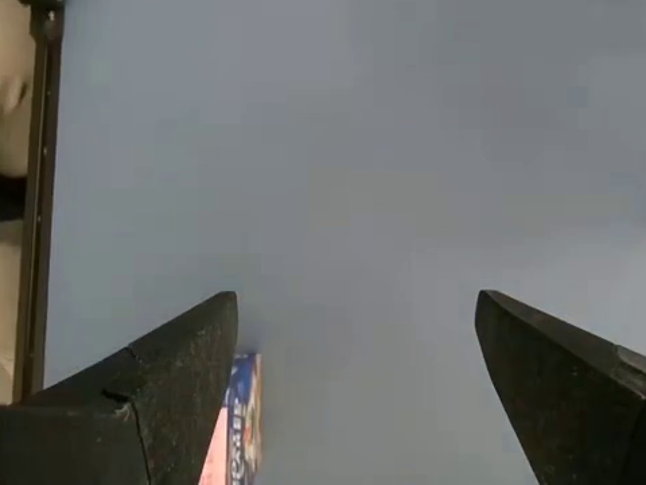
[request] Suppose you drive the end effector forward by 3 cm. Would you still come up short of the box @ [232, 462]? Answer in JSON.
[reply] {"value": true}
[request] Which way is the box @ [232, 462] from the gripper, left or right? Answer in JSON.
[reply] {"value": "left"}
